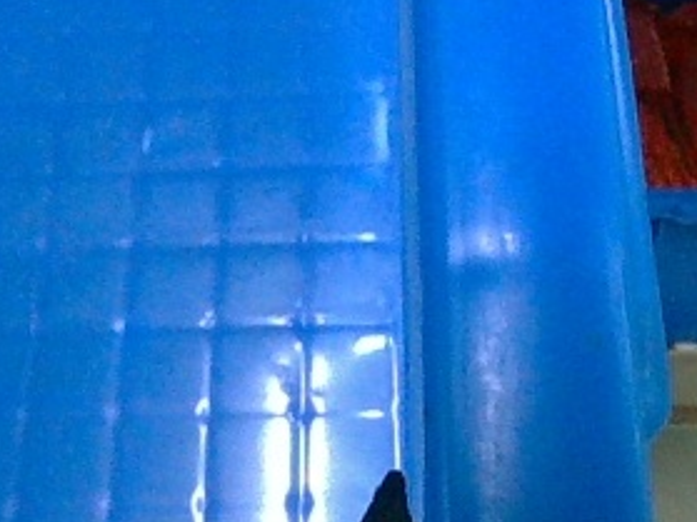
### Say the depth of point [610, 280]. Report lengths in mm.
76 millimeters.

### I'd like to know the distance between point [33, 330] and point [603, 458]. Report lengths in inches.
7.7 inches.

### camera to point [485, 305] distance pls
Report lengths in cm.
7.6 centimeters.

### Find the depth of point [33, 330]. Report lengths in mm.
243 millimeters.

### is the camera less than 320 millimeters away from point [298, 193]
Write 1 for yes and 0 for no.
1

